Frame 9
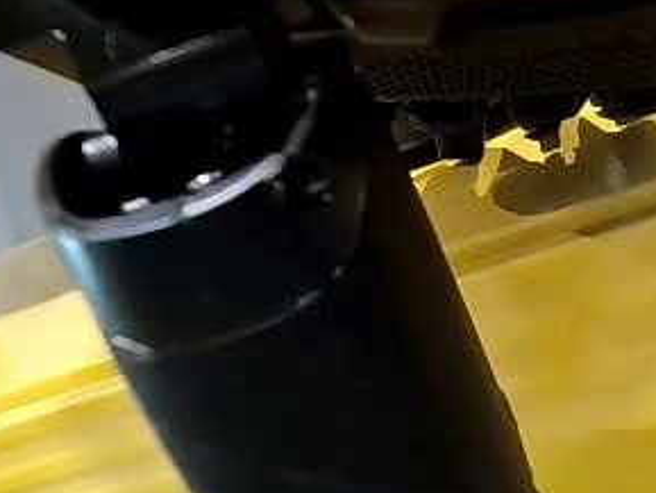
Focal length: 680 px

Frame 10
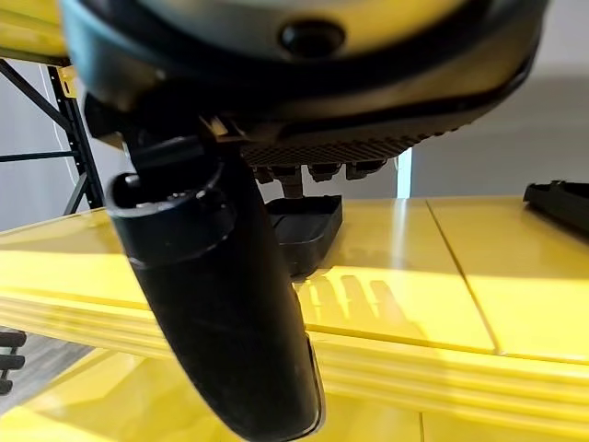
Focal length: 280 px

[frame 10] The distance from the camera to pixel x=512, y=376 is 0.155 metres.
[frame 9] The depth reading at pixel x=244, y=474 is 0.071 metres.
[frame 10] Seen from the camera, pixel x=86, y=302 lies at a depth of 0.258 metres.
